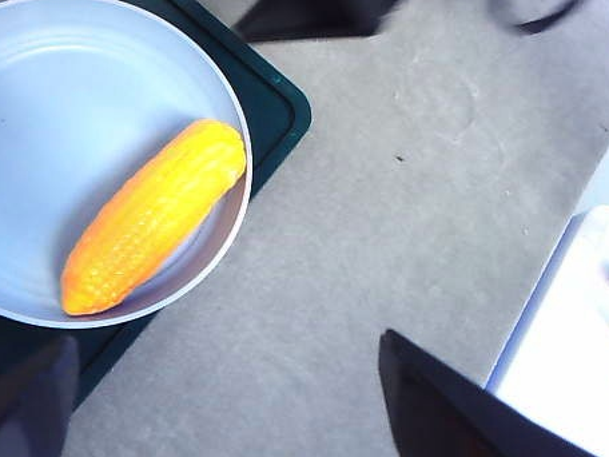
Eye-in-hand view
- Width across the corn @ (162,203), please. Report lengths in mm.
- 45 millimeters
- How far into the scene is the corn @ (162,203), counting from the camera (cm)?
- 33.4 centimeters
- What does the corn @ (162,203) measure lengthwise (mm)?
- 141 millimeters
